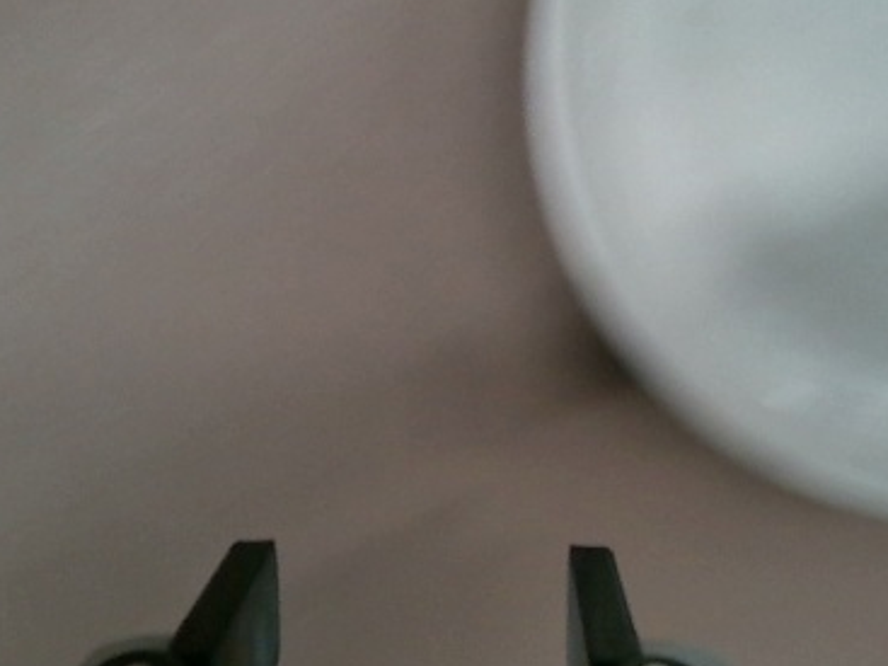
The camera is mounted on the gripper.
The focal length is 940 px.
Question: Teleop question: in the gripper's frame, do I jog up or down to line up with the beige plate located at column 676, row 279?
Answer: Shift up.

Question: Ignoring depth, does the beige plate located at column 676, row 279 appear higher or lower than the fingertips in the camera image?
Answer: The beige plate located at column 676, row 279 is higher in the camera image.

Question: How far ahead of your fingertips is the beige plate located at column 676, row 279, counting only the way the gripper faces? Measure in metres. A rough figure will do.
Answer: 0.05 m in the pointing direction.

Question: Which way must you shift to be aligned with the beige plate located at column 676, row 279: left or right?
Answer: Right, judging by the image.

